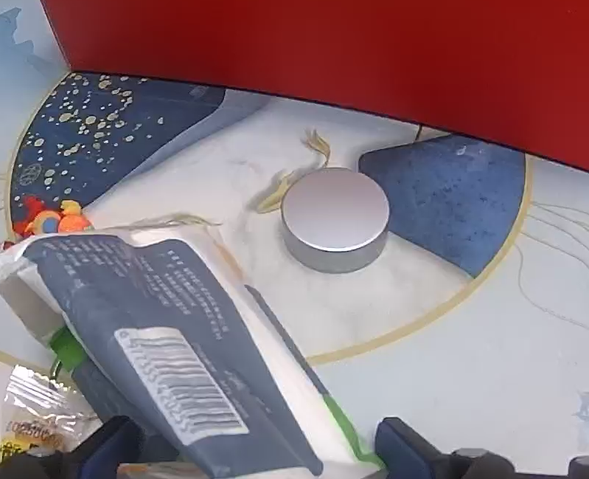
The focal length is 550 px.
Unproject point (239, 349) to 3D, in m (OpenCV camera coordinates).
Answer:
(-0.012, 0.024, 0.121)

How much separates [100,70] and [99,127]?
46mm

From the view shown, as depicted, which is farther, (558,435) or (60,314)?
(558,435)

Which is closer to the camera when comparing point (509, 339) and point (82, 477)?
point (82, 477)

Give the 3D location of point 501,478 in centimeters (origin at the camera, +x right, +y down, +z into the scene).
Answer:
(3.6, 3.9, 8.2)

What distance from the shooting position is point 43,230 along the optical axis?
0.648 feet

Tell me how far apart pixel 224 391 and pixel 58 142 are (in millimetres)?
191

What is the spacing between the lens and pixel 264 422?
108mm

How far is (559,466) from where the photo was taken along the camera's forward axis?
15.1 centimetres

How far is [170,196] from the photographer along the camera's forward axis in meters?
0.223

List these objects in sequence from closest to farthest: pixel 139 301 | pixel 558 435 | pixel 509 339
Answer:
pixel 139 301
pixel 558 435
pixel 509 339

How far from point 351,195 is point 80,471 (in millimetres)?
137

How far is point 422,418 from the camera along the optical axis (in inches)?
6.46

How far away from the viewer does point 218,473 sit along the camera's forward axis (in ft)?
0.321

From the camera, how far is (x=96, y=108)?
0.862 feet

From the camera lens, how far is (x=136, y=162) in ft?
0.779

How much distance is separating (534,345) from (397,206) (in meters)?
0.075

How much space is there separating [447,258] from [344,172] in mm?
50

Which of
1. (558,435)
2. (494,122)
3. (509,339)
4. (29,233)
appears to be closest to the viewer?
(558,435)

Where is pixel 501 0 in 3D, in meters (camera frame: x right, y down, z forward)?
(0.074, -0.086, 0.173)

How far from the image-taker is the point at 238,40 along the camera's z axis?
9.15 inches

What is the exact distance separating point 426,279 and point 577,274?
0.203 feet

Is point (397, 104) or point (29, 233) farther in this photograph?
point (397, 104)
